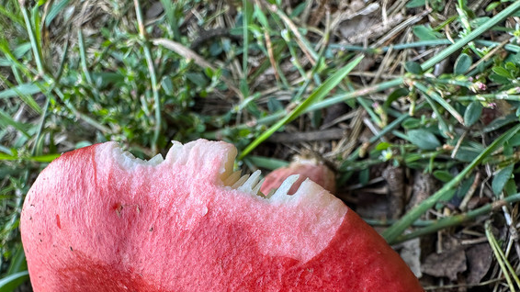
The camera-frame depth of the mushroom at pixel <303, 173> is 20.7 centimeters.
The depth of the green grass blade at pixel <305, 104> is 19.2 centimeters.
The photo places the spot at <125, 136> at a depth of 22.5 centimeters.
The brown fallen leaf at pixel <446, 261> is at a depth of 20.2 centimeters.
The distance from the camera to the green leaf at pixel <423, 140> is 19.6 centimeters.
